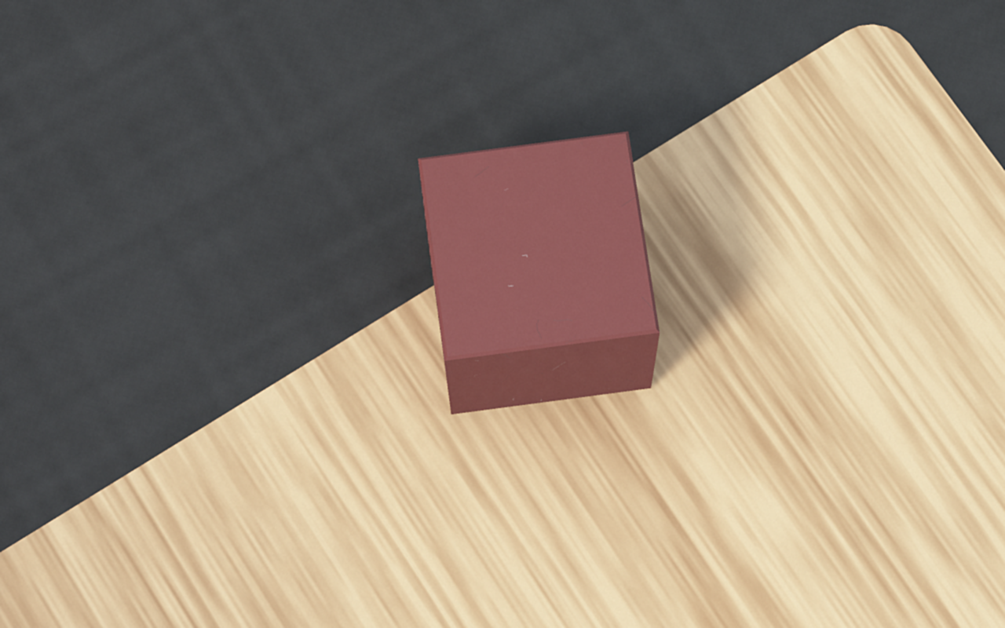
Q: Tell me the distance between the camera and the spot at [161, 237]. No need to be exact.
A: 22 inches.
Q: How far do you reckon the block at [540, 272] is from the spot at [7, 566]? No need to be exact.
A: 5 inches.
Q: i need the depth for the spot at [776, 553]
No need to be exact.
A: 21 inches.
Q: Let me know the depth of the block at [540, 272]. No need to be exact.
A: 20 inches.
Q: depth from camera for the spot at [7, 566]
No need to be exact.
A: 21 inches.
